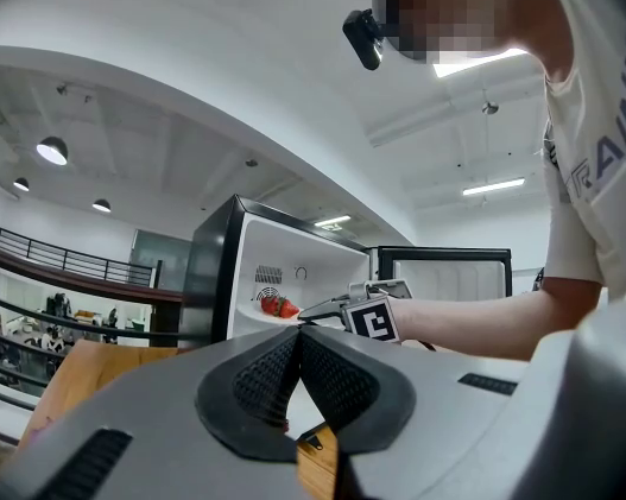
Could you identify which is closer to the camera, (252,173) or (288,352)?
(288,352)

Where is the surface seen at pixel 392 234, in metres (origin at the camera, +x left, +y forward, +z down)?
(-1.571, 3.398, -0.293)

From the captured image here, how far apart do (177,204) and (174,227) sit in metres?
0.618

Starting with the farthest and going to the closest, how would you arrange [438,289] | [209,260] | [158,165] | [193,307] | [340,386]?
[158,165] → [438,289] → [193,307] → [209,260] → [340,386]

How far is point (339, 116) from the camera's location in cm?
206.8

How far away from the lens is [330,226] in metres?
5.142

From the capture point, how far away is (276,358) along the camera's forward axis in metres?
0.083

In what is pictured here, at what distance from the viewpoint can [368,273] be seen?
0.494 m

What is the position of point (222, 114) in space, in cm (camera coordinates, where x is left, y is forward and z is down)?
(60.5, 94.3, -92.3)

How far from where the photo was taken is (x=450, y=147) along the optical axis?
8.164 feet

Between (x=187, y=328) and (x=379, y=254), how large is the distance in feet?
1.637

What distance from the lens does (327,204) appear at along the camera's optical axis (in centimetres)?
429.8

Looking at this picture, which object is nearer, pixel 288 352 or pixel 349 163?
pixel 288 352

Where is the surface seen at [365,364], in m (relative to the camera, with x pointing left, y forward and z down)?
(-0.022, 0.067, 0.047)

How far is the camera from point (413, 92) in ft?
5.861

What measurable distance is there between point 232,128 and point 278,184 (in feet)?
7.952

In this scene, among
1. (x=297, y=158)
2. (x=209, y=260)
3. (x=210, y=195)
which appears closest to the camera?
(x=209, y=260)

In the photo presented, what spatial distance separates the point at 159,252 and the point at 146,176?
2211 mm

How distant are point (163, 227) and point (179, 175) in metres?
1.755

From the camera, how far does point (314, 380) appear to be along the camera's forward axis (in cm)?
9.2

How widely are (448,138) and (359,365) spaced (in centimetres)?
372.2

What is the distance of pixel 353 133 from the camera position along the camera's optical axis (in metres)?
2.295

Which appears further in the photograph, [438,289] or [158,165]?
[158,165]
